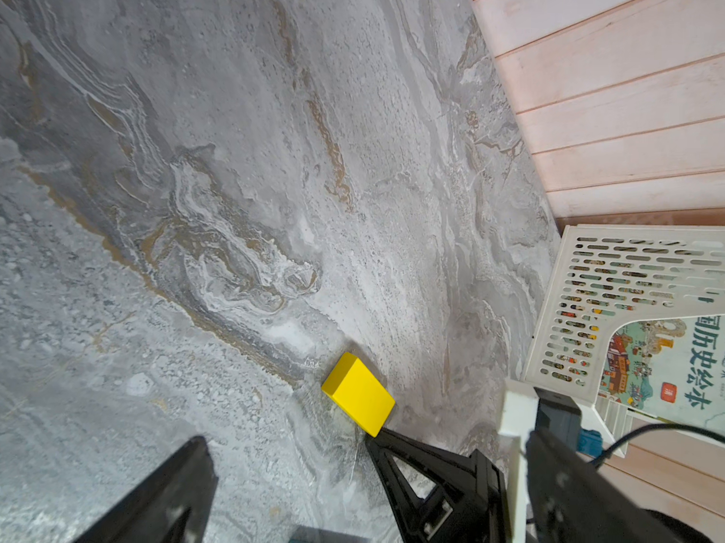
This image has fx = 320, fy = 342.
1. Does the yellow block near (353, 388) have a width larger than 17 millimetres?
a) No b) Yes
b) Yes
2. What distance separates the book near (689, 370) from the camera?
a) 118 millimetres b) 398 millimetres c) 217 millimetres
b) 398 millimetres
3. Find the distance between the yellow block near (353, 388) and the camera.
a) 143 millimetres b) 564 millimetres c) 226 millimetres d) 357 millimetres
c) 226 millimetres
